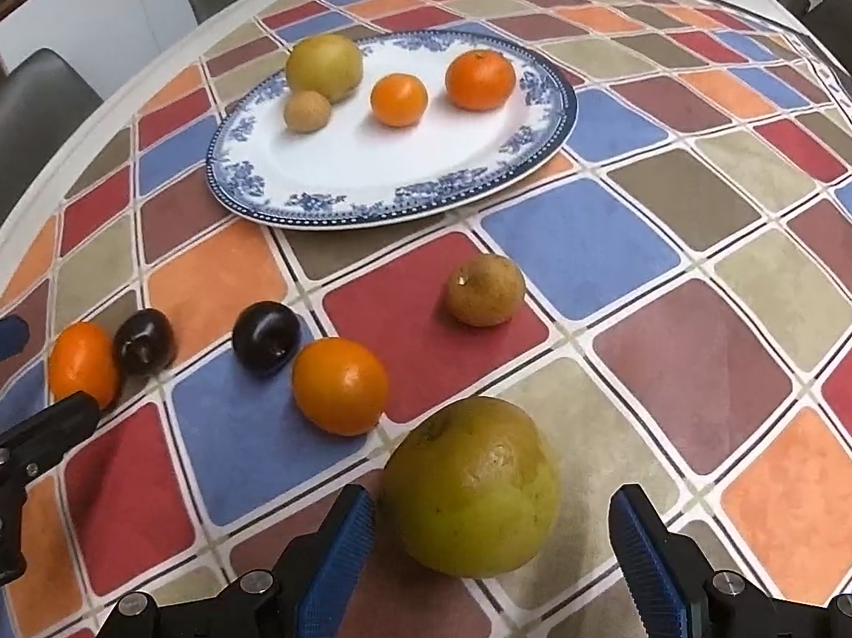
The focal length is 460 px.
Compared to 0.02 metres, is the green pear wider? yes
